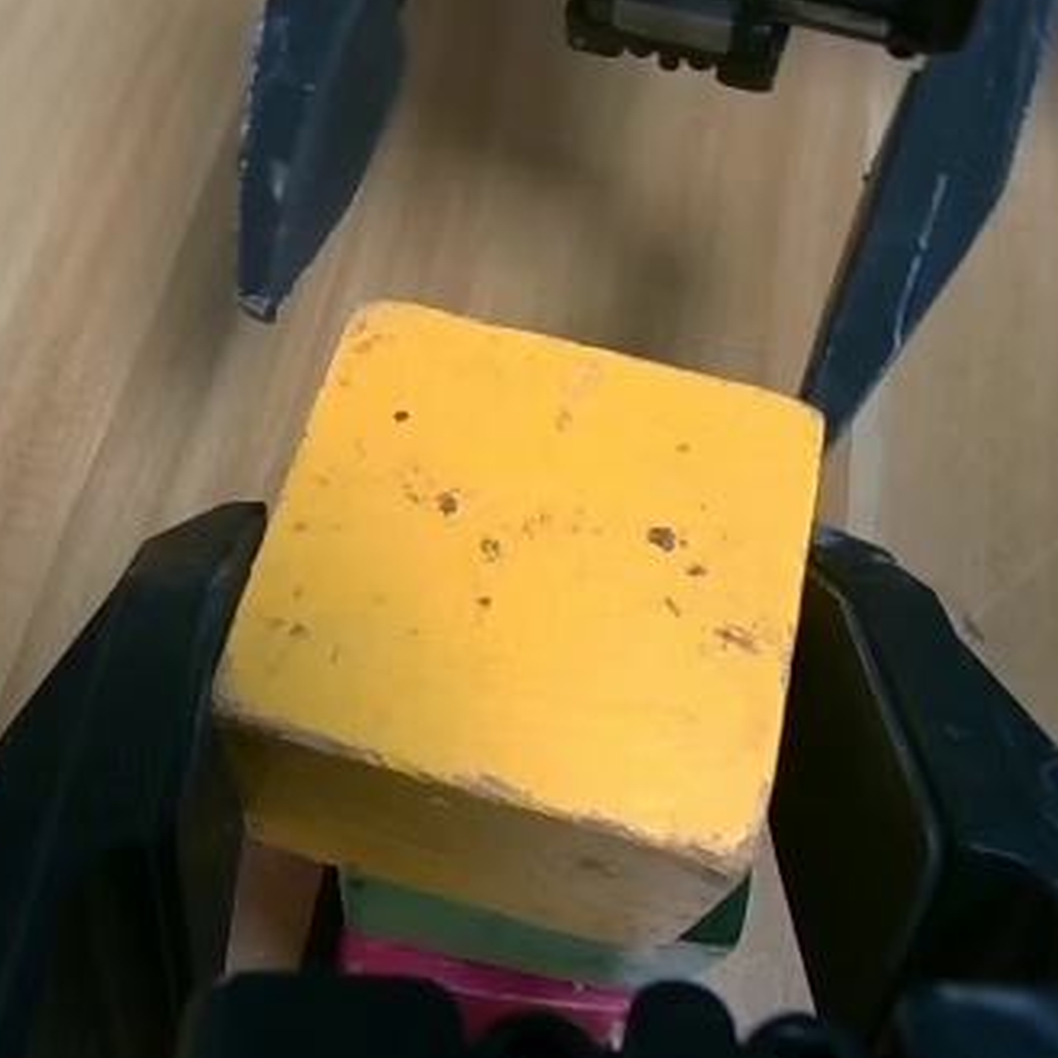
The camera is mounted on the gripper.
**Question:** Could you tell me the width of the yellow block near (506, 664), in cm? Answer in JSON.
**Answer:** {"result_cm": 4.0}

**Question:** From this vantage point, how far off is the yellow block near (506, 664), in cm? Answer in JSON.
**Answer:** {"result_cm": 9.2}

